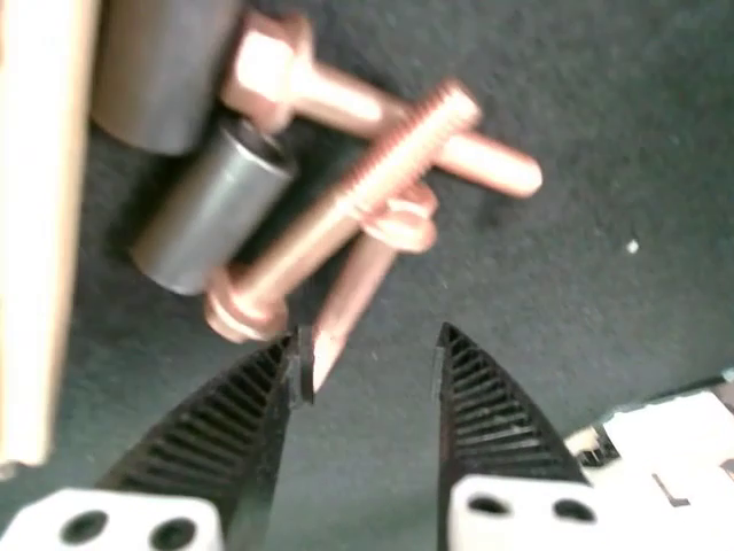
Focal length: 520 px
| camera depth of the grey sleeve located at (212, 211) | 11.6 cm. |
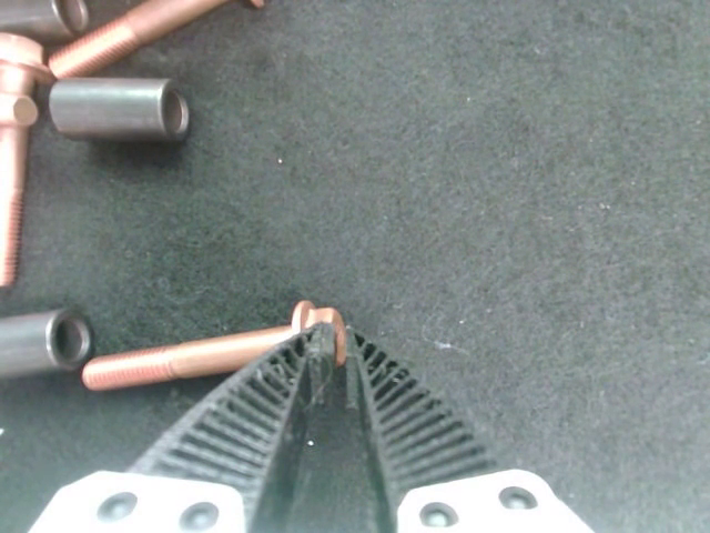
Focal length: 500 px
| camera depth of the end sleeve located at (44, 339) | 14.2 cm. |
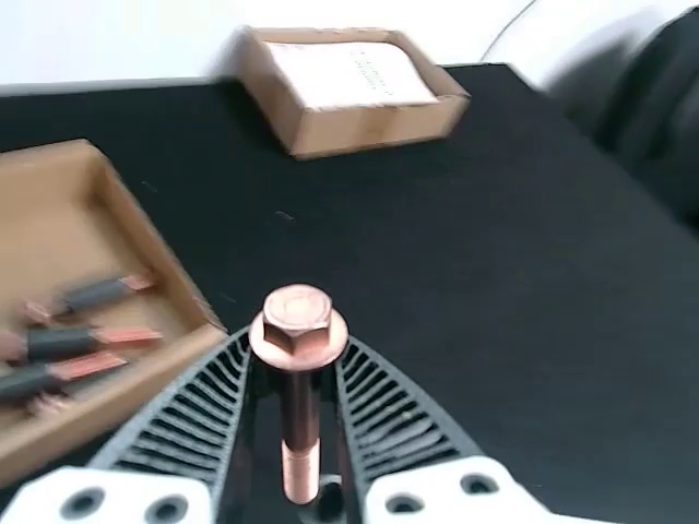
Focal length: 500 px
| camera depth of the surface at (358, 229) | 39.7 cm. |
